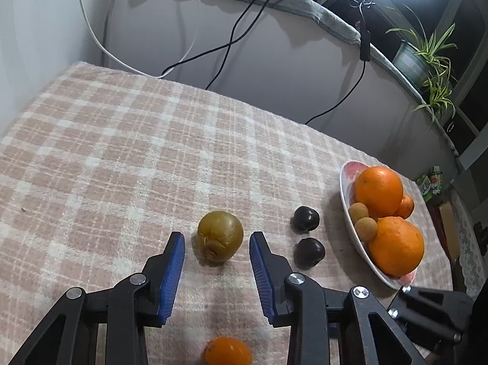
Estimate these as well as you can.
the green-brown kiwi width, estimated ... 30 mm.
the table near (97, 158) vs the green-brown kiwi nearer ... The green-brown kiwi.
line length the table to the small orange kumquat near (228, 354) ... 171 mm.
